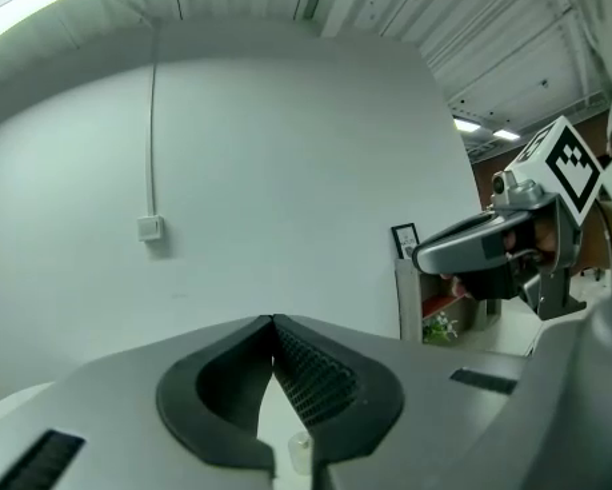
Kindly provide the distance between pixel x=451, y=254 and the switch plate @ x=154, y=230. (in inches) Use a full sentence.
Pixel x=451, y=254 and the switch plate @ x=154, y=230 sit about 30.9 inches from each other.

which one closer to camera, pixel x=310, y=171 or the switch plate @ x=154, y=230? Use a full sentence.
Of pixel x=310, y=171 and the switch plate @ x=154, y=230, the lower depth value goes to the switch plate @ x=154, y=230.

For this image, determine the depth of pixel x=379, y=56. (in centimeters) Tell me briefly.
Pixel x=379, y=56 lies at roughly 102.8 centimeters from the camera.

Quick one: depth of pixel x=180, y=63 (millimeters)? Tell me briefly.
The distance from the camera to pixel x=180, y=63 is 621 millimeters.

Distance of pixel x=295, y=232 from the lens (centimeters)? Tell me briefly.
From the lens, pixel x=295, y=232 is about 79.9 centimeters away.

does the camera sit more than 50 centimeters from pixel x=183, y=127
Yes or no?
Yes

